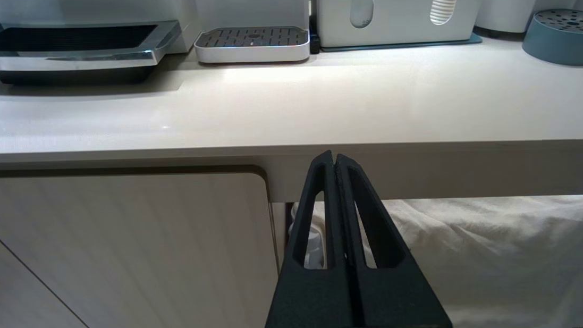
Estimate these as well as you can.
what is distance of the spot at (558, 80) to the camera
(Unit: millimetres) Around 516 millimetres
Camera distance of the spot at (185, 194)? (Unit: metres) Around 0.458 metres
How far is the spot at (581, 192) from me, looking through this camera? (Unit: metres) Around 0.462 metres
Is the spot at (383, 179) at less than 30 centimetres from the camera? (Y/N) N
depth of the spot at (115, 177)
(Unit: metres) Around 0.442 metres
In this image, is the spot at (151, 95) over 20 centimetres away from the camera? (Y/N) Y
